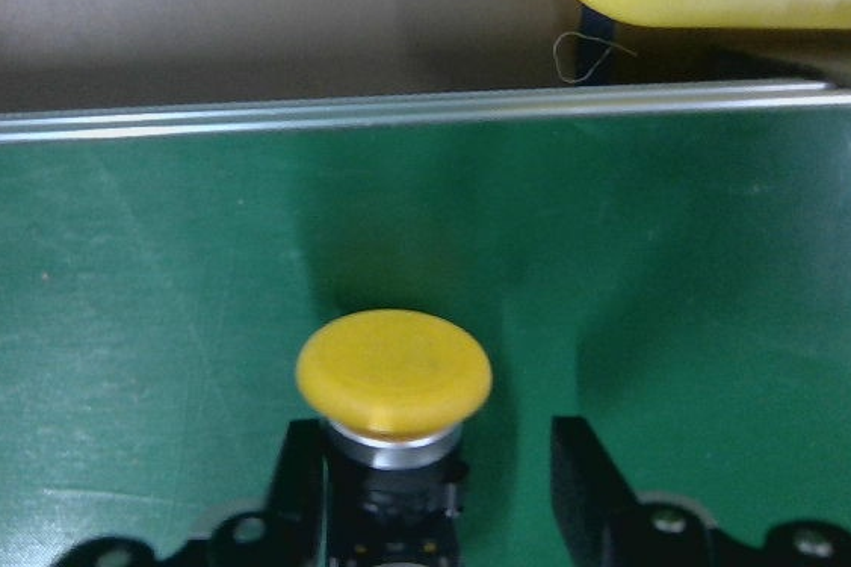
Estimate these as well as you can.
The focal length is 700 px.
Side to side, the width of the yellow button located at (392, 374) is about 3.9 centimetres.
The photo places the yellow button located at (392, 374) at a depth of 13.8 centimetres.
